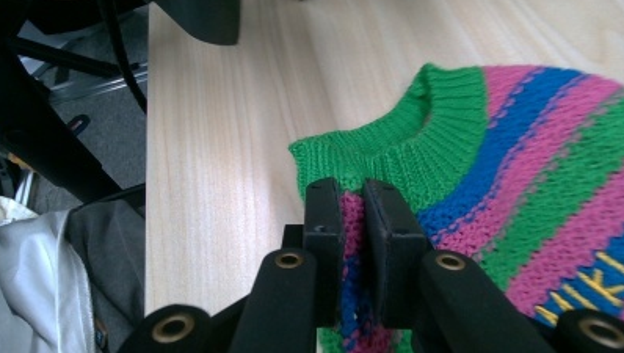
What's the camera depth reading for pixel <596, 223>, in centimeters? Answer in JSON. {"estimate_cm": 9.5}
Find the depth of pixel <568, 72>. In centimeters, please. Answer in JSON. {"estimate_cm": 13.1}
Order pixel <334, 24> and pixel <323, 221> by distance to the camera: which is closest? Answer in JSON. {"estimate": "pixel <323, 221>"}
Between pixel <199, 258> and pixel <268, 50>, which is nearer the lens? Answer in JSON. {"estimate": "pixel <199, 258>"}
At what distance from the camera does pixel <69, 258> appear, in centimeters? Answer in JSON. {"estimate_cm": 26.0}
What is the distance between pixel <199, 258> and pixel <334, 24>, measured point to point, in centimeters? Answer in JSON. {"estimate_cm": 15.8}
